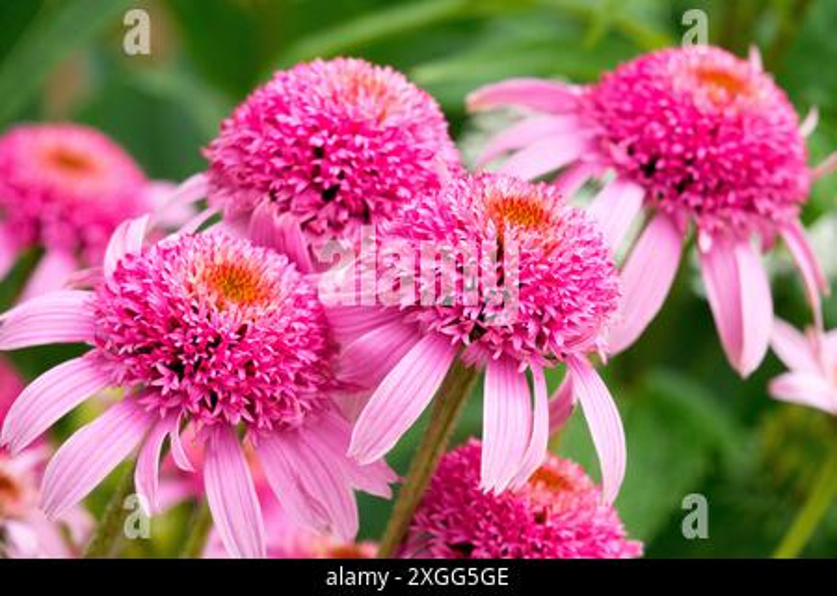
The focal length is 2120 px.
Question: Tell me how far it is between the pink coneflower seen at x=677, y=177 and the green stem seen at x=428, y=455. Give it in centimetres. Round it.
Answer: 9 centimetres

Question: So how far away from us is the green stem seen at x=428, y=455 in this picture (centimetres)? Round it.
Answer: 40 centimetres

Question: What distance separates the pink coneflower seen at x=677, y=177 from the camera (centimetres)? Round it.
Answer: 45 centimetres

Question: Guess how far pixel x=382, y=177 is from the lens. Give it in centimetres. Round it.
Answer: 41 centimetres

Question: Are the camera and the pink ray petal seen at x=601, y=423 separated by more than 20 centimetres? Write 1 for yes and 0 for no.
Answer: 1

